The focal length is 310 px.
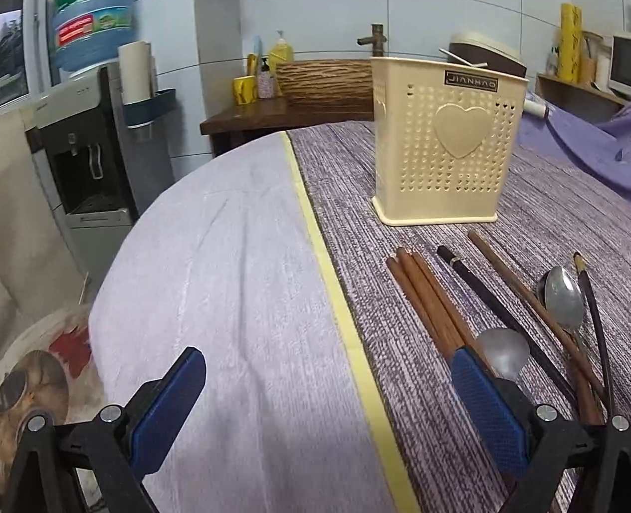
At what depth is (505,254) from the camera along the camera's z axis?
24.3cm

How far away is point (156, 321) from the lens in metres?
0.204

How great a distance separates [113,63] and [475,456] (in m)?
0.951

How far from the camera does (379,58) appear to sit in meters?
0.214

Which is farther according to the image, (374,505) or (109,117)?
(109,117)

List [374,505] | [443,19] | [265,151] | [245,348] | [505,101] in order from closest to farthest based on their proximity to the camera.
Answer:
1. [374,505]
2. [245,348]
3. [505,101]
4. [265,151]
5. [443,19]

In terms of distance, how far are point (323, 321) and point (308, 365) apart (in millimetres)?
35

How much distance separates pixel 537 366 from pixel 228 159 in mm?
487

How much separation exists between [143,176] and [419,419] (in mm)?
934

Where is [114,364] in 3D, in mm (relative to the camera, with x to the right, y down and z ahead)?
(-141, 74, 172)

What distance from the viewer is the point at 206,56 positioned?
0.774 meters

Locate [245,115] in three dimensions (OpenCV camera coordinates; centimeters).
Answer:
(-20.9, -41.4, 82.1)

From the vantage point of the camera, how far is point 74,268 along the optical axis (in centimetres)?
83.8

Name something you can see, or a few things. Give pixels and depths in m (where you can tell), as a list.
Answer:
- water dispenser (88, 138)
- yellow tape strip (327, 278): 0.233 m
- black chopstick (487, 293): 0.201 m
- cream perforated utensil holder (447, 148): 0.240 m

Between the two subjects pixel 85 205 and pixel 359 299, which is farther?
pixel 85 205

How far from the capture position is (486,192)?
0.270 meters

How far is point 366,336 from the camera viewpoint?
0.187m

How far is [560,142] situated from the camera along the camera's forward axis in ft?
1.968
